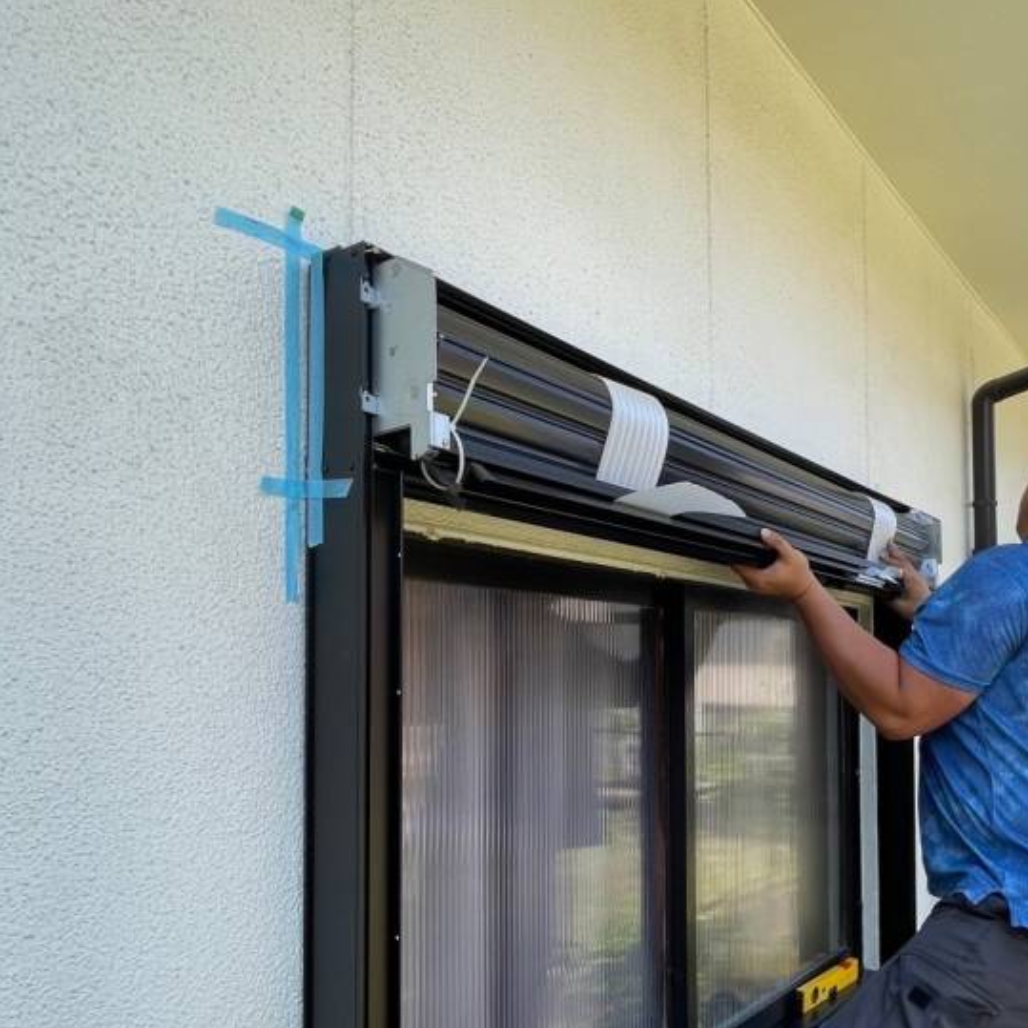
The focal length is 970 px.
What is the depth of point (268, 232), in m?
1.076
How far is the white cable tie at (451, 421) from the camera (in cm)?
113.6
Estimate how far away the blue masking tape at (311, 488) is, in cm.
108.5
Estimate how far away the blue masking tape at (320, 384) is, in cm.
110.4
